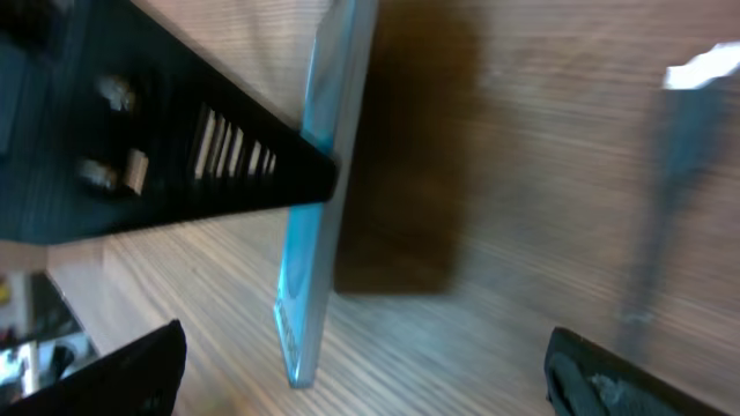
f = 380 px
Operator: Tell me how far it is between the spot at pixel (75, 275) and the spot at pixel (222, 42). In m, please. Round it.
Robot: 0.52m
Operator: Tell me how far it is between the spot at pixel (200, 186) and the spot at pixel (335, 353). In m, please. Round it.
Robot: 0.14m
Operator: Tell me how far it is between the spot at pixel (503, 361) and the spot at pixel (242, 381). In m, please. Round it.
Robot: 0.21m
